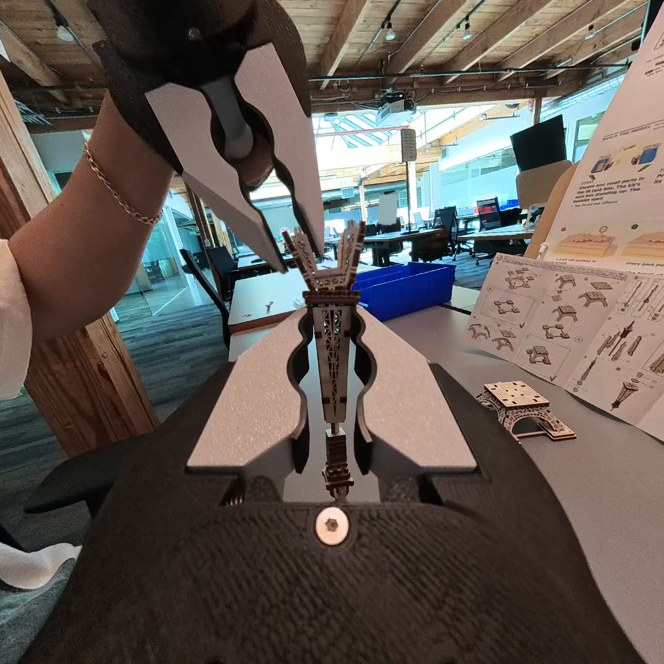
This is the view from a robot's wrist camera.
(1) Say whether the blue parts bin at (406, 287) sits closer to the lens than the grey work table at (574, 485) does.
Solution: No.
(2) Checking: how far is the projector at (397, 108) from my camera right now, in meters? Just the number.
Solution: 4.640
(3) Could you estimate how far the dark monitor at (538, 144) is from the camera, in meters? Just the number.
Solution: 1.594
